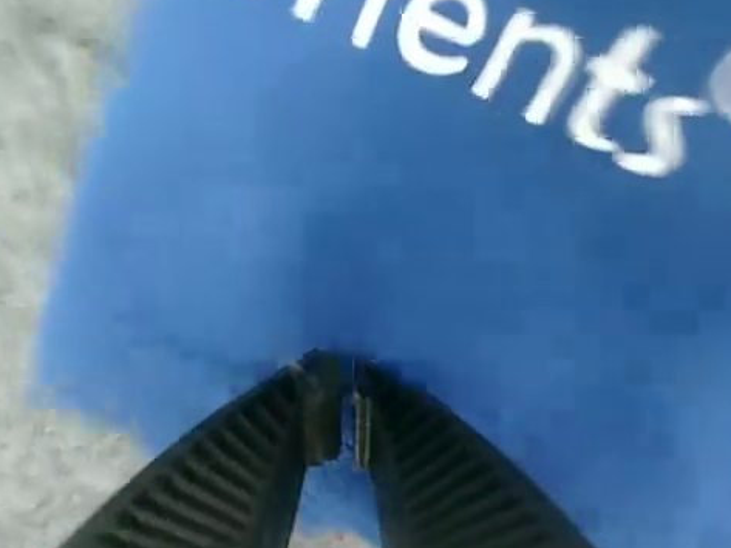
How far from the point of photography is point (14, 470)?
0.710 ft

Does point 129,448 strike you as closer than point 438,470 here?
No

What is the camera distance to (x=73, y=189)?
0.182 metres

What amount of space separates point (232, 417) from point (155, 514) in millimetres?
24

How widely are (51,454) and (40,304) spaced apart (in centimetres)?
5.0

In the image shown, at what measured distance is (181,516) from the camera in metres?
0.090

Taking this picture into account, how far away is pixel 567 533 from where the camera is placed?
0.288 ft

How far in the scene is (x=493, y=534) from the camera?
8.8 cm

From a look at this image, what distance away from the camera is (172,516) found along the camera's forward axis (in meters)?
0.091

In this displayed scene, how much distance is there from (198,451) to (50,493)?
142mm

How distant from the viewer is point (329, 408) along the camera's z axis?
123 mm

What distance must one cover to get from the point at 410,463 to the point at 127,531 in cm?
4.0

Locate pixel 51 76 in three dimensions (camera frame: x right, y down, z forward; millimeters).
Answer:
(-76, -48, 172)

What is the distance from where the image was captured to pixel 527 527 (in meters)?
0.089

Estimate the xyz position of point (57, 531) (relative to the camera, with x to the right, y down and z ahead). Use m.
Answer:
(-0.097, 0.081, 0.225)

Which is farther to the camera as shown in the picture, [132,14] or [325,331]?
[132,14]

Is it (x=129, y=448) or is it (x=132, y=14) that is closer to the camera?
(x=132, y=14)

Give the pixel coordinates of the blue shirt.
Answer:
[501, 199]
